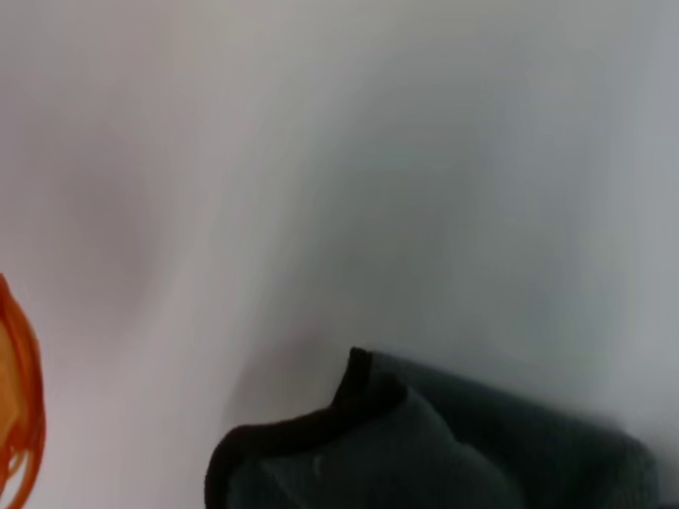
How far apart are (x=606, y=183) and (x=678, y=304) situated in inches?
1.84

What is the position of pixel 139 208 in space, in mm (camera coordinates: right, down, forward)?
(-68, -15, 246)

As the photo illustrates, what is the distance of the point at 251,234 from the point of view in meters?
0.241

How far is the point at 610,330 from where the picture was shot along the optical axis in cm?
22.4

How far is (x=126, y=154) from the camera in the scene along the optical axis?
248mm

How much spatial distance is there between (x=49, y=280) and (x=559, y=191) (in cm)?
18.8

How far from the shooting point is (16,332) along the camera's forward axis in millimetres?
247

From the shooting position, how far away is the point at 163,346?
241mm

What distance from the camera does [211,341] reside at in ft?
0.784

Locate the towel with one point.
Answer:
(425, 451)

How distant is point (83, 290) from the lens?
24.6 cm

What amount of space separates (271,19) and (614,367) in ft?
0.567

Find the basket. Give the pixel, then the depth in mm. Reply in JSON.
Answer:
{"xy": [16, 407], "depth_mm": 245}

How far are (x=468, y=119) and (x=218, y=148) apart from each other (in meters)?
0.092

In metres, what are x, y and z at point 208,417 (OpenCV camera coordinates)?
(-0.041, 0.061, 0.237)

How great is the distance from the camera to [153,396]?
240mm
